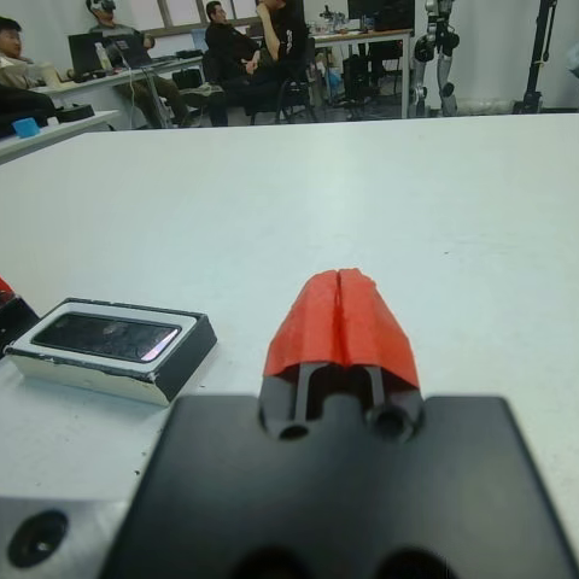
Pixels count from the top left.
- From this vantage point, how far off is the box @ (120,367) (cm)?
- It's 17.5 centimeters away.
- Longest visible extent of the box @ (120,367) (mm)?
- That's around 107 millimeters.
